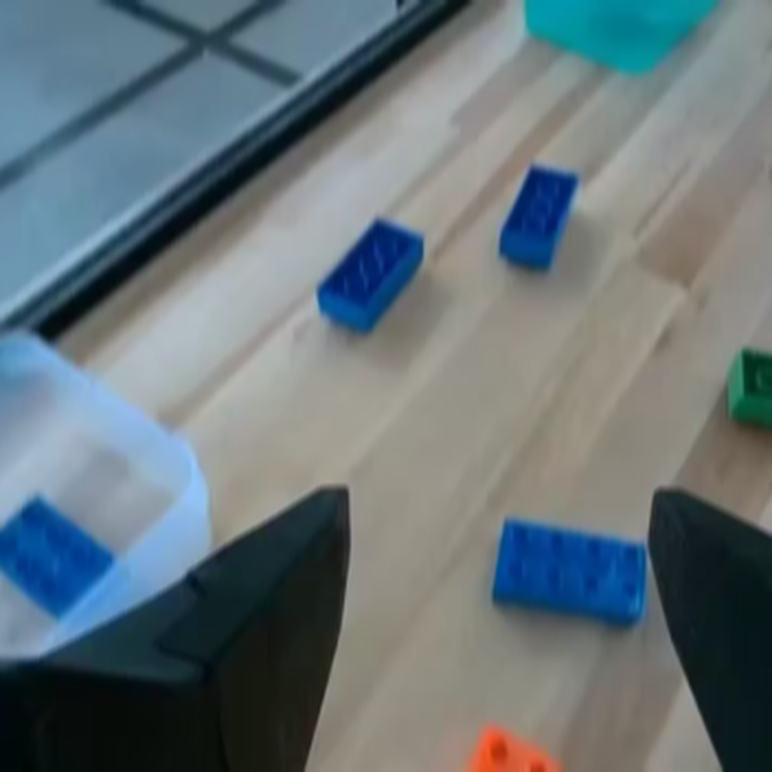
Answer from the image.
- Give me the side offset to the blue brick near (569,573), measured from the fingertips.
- 41 millimetres right
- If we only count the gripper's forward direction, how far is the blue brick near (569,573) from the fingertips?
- ~167 millimetres
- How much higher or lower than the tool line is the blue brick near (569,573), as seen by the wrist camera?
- 119 millimetres down
